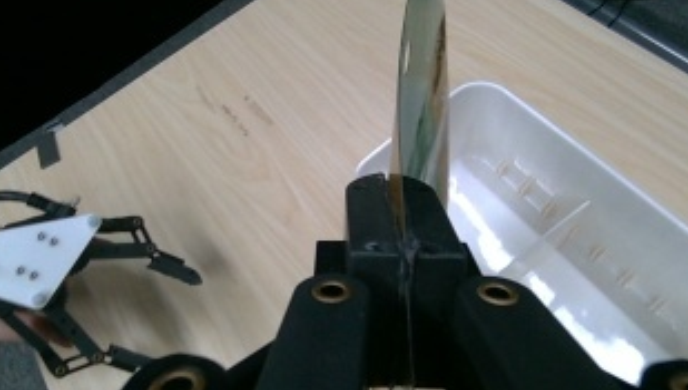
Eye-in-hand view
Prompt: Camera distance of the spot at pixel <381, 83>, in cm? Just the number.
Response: 48.1

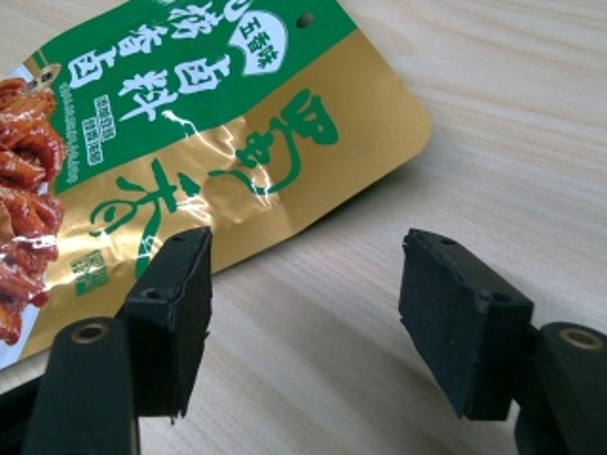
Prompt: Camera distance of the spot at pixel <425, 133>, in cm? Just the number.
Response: 12.5

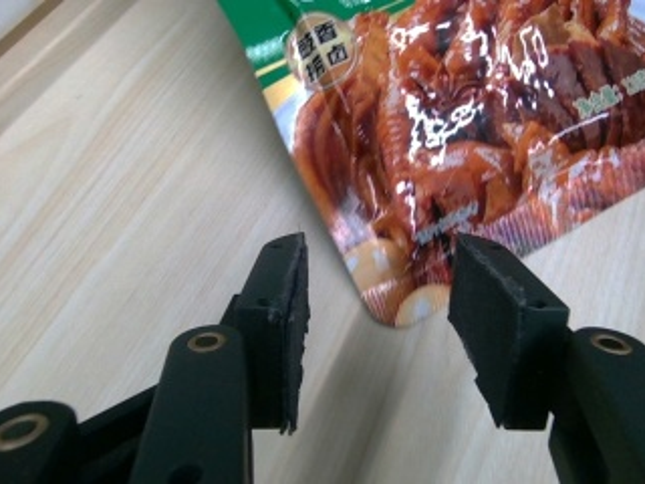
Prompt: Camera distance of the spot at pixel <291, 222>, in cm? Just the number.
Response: 15.2

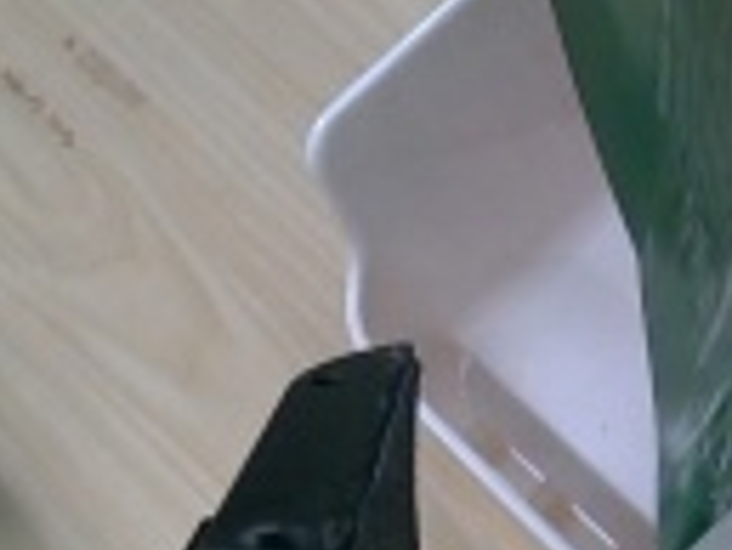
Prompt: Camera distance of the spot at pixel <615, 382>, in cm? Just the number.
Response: 31.3

